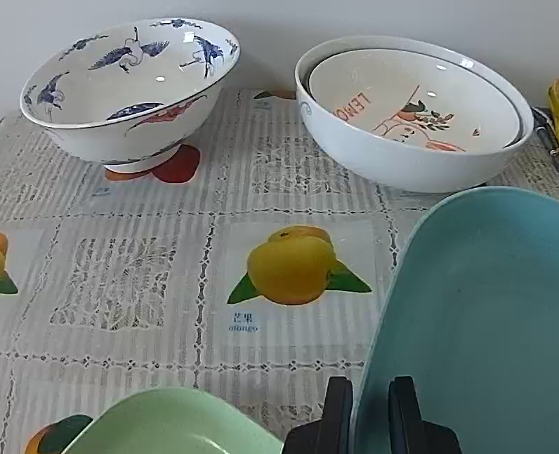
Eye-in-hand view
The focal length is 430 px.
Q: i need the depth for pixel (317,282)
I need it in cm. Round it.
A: 27 cm
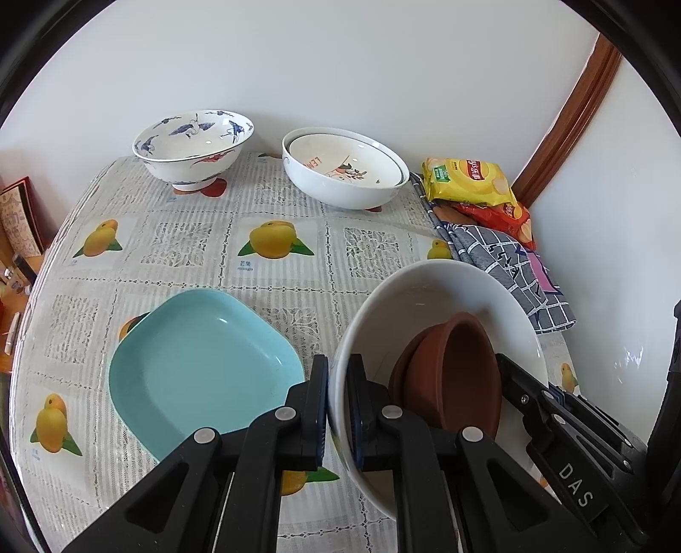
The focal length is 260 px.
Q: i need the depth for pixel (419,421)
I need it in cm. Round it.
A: 7 cm
